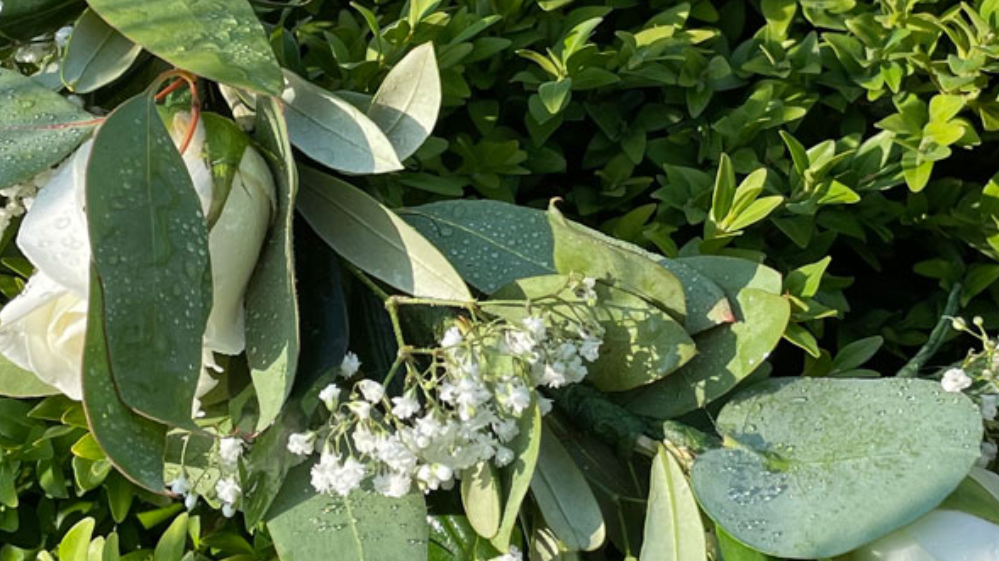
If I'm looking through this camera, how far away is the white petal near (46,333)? 0.639 metres
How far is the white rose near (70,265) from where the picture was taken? 0.619 metres
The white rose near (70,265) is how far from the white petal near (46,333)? 0.028 metres
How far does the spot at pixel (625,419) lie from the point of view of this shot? 0.652 metres
